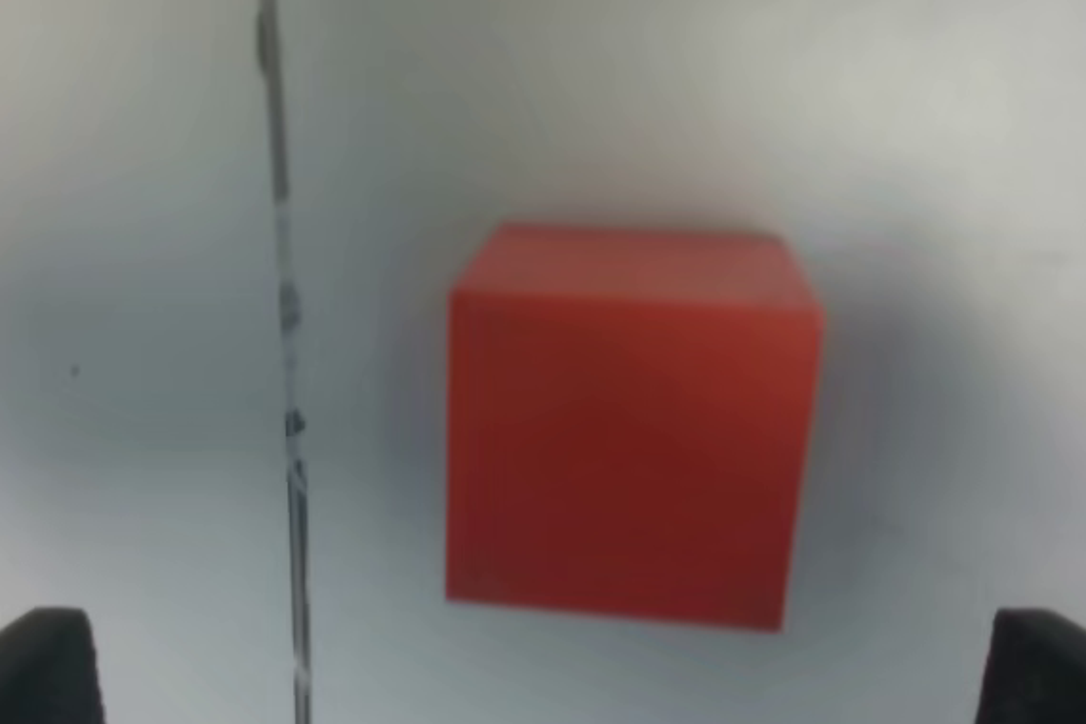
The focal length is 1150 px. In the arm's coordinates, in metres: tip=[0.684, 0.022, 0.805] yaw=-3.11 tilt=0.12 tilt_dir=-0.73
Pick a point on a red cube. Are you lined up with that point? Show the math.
Red cube: at (631, 427)
Where the gripper would land: (553, 599)
Gap right in the picture ≈ 0.009 m
Gap up in the picture ≈ 0.021 m
Picture right, in the arm's axes = (cos(yaw), sin(yaw)) = (cos(-3.11), sin(-3.11)) = (-1.000, -0.032)
Picture up, in the arm's axes = (-sin(yaw), cos(yaw)) = (0.032, -1.000)
Move = gap right × picture right + gap up × picture up = 0.009 × (-1.000, -0.032) + 0.021 × (0.032, -1.000) = (-0.008, -0.021) m
New position = tip + move = (0.684, 0.022) + (-0.008, -0.021) = (0.676, 0.001) m
Length of the move = √((-0.008)² + (-0.021)²) = 0.022 m
Lined up (within 0.02 m)? 0.022 ≥ 0.02, so no
